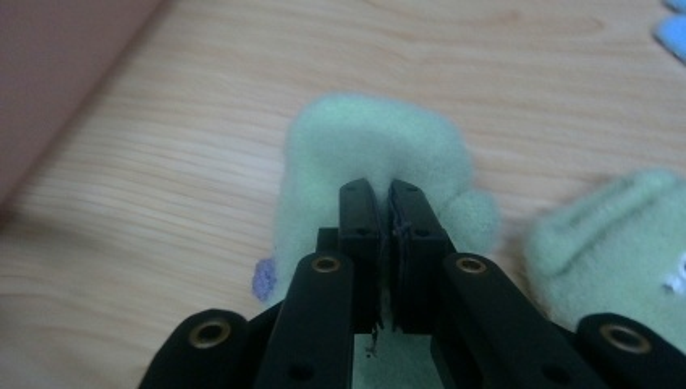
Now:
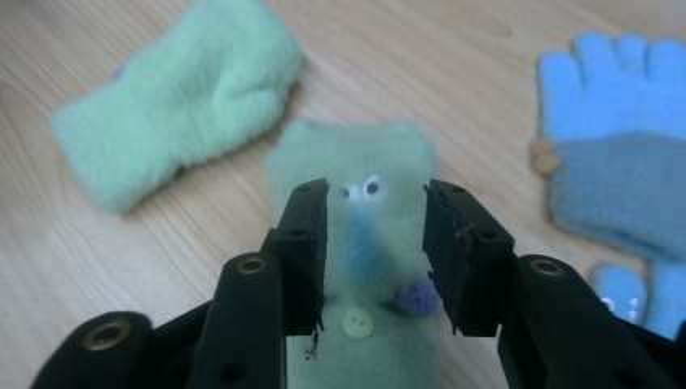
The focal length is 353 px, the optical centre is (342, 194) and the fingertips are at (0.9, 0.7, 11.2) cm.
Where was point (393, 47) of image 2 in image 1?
[514, 95]
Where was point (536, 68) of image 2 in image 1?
[659, 42]
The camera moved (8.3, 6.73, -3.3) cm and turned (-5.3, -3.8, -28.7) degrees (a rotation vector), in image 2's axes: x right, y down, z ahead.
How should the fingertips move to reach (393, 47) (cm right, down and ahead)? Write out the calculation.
Same point in image 1: (514, 95)
Lens distortion: small
With the camera's turn undone = (514, 95) rotated by (5.3, 3.8, 28.7) degrees = (583, 163)
Disparity in x = 583 - 393 = 190 px
Pixels from centre = 583 - 342 = 241 px
Depth = (focal length × move right - pixels from centre × move ahead) / disparity = (353 × 8.3 - 241 × (-3.3)) / 190 = (2929.9 - (-795.3)) / 190 = 3725.2 / 190 = 19.6 cm
Right of the camera = (x - centre x) × depth / focal length = (393 - 342) × 19.6 / 353 = 2.8 cm
Down from the camera = (y - centre y) × depth / focal length = (47 - 194) × 19.6 / 353 = -8.2 cm
Offset = (right, down, depth) - fingertips = (2.8, -8.2, 19.6) - (0.9, 0.7, 11.2) = (1.9, -8.9, 8.4) cm
Would closing now pinch that exact spot? no
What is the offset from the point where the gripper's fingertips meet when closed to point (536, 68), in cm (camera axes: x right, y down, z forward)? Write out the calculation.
Same point in image 1: (659, 42)
Lens distortion: small
With the camera's turn undone = (659, 42) rotated by (5.3, 3.8, 28.7) degrees = (759, 188)
Disparity in x = 759 - 536 = 223 px
Pixels from centre = 759 - 342 = 417 px
Depth = (focal length × move right - pixels from centre × move ahead) / disparity = (353 × 8.3 - 417 × (-3.3)) / 223 = (2929.9 - (-1376.1)) / 223 = 4306 / 223 = 19.3 cm
Right of the camera = (x - centre x) × depth / focal length = (536 - 342) × 19.3 / 353 = 10.6 cm
Down from the camera = (y - centre y) × depth / focal length = (68 - 194) × 19.3 / 353 = -6.9 cm
Offset = (right, down, depth) - fingertips = (10.6, -6.9, 19.3) - (0.9, 0.7, 11.2) = (9.7, -7.6, 8.1) cm
Would closing now pinch that exact spot? no
